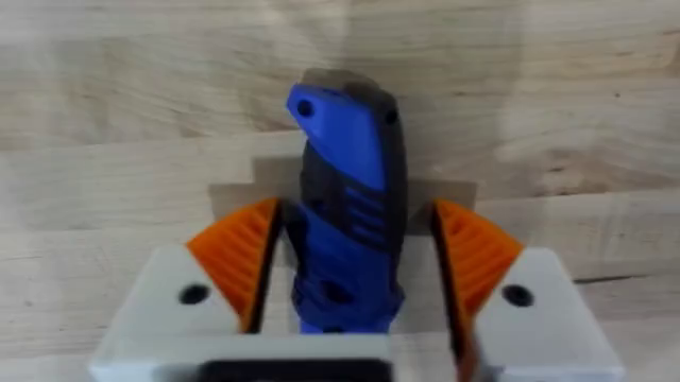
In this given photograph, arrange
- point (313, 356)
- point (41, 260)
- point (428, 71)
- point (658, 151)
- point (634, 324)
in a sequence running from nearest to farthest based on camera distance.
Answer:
point (313, 356), point (428, 71), point (658, 151), point (41, 260), point (634, 324)

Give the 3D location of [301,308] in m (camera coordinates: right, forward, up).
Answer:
(-0.023, 0.208, -0.066)

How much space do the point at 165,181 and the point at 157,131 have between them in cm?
2.8

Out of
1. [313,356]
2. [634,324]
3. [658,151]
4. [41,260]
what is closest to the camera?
[313,356]

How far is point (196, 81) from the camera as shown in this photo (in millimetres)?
177

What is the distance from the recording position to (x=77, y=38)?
0.168 metres

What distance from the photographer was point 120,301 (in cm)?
23.7

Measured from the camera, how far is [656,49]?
17.4cm

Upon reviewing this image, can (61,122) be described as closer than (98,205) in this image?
Yes

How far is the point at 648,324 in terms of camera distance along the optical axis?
9.95 inches

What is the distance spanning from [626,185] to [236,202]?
0.207 meters

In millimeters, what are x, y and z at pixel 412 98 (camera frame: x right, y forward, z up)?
(32, 183, 41)

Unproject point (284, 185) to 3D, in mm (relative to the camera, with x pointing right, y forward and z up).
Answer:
(-31, 202, 0)

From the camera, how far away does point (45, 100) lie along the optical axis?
0.180 m

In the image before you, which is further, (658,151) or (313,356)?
(658,151)

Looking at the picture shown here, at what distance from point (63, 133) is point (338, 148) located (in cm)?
13.8

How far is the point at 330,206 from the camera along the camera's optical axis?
168mm

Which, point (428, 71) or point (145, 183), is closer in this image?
point (428, 71)

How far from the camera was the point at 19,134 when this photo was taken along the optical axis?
0.187 meters

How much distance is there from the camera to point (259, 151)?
193mm

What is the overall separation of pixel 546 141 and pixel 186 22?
0.581ft

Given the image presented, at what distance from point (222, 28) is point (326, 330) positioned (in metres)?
0.157

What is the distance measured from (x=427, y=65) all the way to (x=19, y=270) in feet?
0.829
